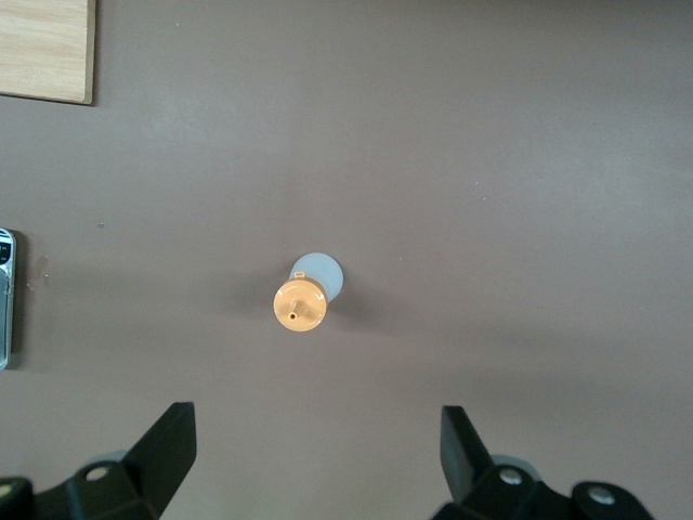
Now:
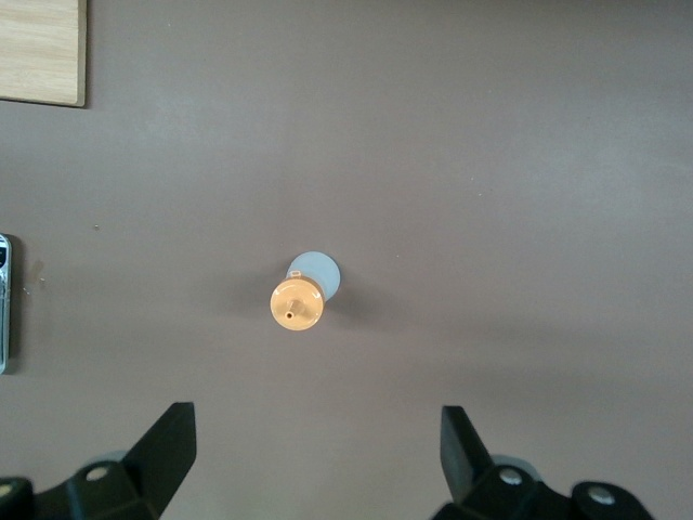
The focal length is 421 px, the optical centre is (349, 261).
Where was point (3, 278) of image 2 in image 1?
[7, 274]
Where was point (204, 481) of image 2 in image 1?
[203, 480]
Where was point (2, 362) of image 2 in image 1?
[5, 357]
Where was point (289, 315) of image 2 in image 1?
[292, 316]
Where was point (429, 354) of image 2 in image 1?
[431, 358]
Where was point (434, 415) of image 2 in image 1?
[434, 415]
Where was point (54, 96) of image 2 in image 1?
[62, 94]
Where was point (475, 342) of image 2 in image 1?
[477, 346]
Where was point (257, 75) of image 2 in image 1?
[264, 75]
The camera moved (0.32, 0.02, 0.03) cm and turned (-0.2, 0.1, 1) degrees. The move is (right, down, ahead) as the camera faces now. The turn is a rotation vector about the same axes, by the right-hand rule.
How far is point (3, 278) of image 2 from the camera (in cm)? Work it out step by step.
Same point in image 1: (7, 274)
Lens distortion: small
Corrected for the turn = (7, 274) rotated by (0.2, -0.1, -1) degrees = (6, 279)
Parallax in x = 6 − 3 = 3 px, too small to triangulate
Depth ≈ 56.6 cm
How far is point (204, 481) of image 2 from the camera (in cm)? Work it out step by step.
Same point in image 1: (203, 480)
Lens distortion: small
Corrected for the turn = (203, 480) rotated by (0.2, -0.1, -1) degrees = (206, 481)
Parallax in x = 206 − 204 = 2 px, too small to triangulate
Depth ≈ 62.5 cm
